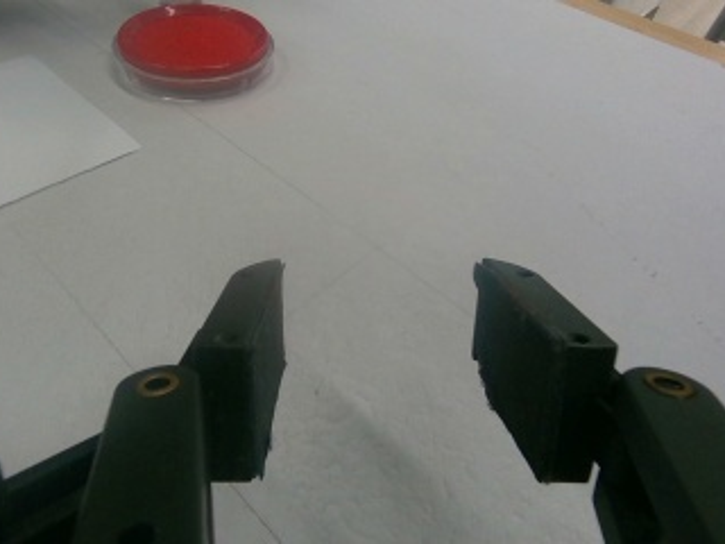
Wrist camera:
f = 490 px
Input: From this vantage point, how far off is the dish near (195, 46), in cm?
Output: 24.2 centimeters
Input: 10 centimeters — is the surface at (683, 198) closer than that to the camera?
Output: no
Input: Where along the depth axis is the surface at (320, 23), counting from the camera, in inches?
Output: 12.0 inches
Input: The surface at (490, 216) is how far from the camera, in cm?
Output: 20.6 centimeters
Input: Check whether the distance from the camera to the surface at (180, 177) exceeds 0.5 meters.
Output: no
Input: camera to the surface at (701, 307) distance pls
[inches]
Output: 7.4 inches
